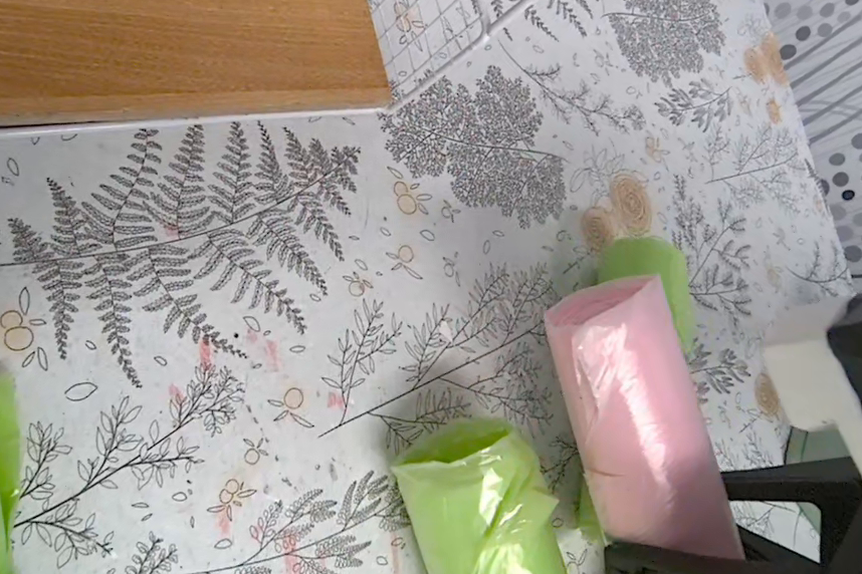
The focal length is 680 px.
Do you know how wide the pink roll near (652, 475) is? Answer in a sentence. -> It measures about 0.049 meters.
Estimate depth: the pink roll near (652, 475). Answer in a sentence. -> That's 0.263 meters.
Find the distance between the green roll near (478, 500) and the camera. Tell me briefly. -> Estimated at 0.262 meters.
